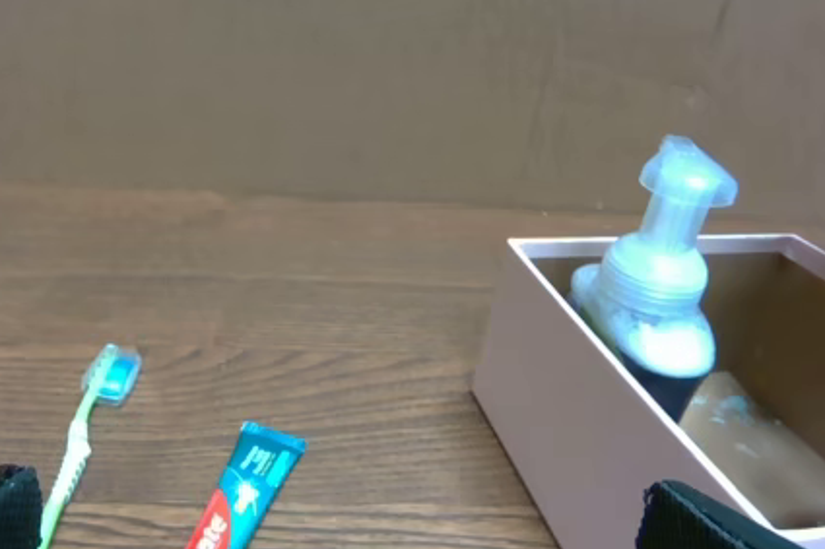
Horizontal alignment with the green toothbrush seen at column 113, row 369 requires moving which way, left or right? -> Left.
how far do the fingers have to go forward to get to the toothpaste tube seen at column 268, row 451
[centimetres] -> 17.5 centimetres.
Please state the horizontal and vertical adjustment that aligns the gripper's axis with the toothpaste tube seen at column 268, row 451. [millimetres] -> Left: 34 millimetres, then down: 142 millimetres.
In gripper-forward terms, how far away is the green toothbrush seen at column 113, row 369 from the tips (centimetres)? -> 22.9 centimetres.
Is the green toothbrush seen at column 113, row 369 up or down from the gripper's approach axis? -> Down.
